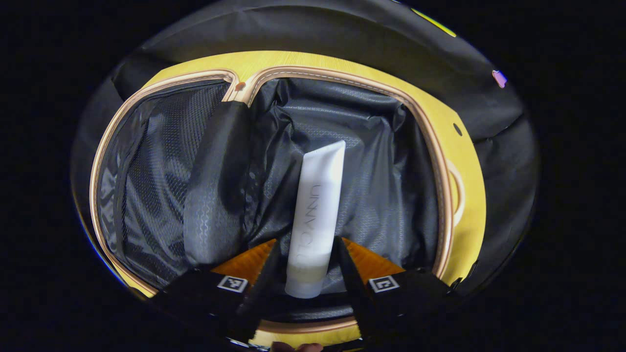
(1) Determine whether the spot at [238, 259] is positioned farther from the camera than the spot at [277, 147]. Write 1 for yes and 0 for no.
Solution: 0
